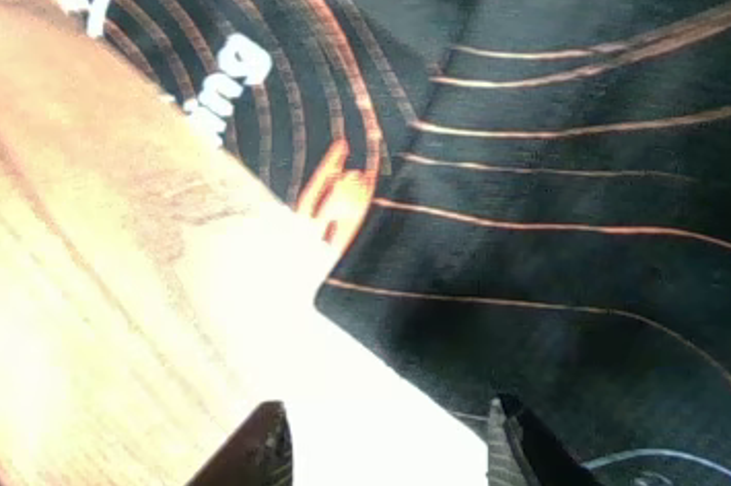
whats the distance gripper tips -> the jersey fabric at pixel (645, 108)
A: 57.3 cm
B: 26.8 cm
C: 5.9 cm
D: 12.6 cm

C

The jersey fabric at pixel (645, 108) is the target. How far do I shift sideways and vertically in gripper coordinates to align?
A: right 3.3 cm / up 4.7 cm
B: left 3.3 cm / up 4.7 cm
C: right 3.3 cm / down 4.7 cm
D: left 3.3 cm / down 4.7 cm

A

